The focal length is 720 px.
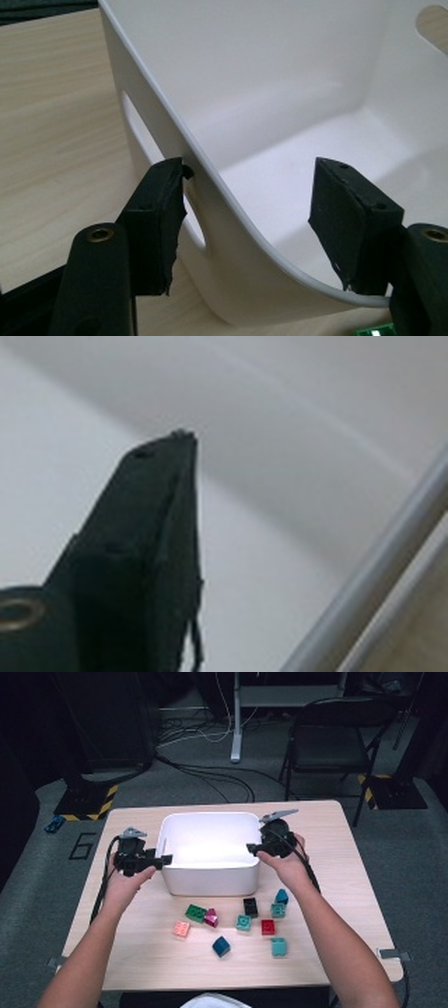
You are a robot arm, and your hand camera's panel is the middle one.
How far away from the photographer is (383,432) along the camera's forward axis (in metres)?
0.232

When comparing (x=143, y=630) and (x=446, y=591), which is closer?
(x=143, y=630)

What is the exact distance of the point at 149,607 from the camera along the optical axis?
7.3 centimetres

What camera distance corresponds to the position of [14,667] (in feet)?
0.204

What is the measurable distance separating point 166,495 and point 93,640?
0.058ft

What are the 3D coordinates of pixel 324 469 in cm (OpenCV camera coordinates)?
(3.4, -1.2, 23.6)

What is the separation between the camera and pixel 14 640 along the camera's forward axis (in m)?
0.065

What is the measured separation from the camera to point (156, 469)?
87mm

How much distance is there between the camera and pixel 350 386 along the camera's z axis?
0.234 metres

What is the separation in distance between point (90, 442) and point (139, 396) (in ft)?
0.080

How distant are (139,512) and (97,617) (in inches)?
0.48

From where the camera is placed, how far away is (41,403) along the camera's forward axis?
0.267 metres

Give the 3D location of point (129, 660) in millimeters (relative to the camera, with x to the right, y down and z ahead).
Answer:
(-9, 16, 75)

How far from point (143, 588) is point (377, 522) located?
164 millimetres

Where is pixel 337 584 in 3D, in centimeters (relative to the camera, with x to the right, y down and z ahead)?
(3.5, 2.4, 22.1)

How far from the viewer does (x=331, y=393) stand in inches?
9.46

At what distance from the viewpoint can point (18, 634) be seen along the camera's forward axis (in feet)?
0.216

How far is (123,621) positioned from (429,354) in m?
0.154

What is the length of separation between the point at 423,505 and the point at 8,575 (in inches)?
7.24
